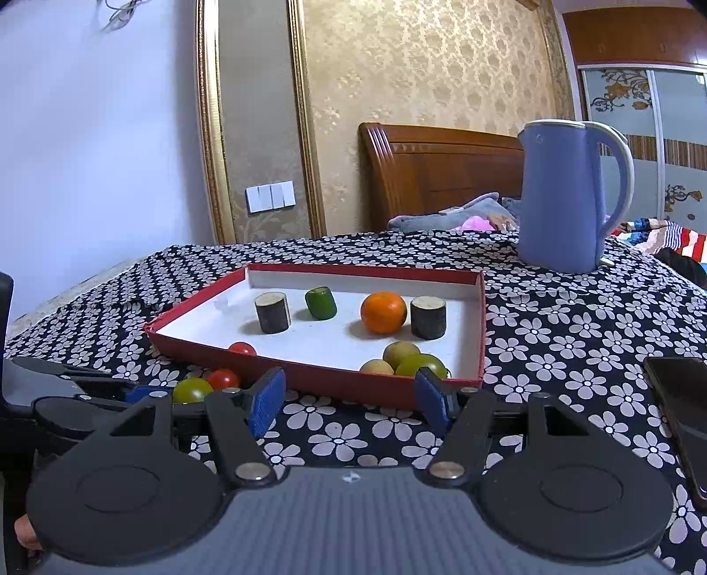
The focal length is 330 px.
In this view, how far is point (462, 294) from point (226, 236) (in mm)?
903

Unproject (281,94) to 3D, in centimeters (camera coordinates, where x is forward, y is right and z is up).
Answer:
(101.8, -24.8, 72.4)

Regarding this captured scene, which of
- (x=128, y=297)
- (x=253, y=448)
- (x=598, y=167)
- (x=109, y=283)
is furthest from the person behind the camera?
(x=109, y=283)

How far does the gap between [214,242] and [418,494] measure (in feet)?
3.759

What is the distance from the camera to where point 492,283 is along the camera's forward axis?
15.92 inches

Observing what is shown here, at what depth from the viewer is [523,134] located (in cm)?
43.4

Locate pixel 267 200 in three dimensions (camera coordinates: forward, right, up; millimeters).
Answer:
(1100, -290, 331)

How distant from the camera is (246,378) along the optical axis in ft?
0.852

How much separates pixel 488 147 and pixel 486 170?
0.516 feet

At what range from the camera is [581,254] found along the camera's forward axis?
0.401 metres

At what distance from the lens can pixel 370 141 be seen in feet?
3.995

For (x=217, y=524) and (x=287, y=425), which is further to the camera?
(x=287, y=425)

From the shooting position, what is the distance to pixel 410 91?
132.1 cm

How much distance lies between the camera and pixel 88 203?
809 mm

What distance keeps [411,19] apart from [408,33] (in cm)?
11.0

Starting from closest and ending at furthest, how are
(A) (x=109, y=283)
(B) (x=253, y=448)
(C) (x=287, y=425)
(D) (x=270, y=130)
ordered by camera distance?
(B) (x=253, y=448) < (C) (x=287, y=425) < (A) (x=109, y=283) < (D) (x=270, y=130)

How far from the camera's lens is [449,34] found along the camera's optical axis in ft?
4.367

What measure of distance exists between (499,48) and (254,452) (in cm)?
240.3

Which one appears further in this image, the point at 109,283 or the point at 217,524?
the point at 109,283

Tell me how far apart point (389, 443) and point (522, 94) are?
2410 mm

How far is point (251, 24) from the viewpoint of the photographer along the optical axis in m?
0.869

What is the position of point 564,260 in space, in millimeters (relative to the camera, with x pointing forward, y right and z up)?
(414, 317, 52)

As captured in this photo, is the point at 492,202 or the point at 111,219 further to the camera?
the point at 492,202
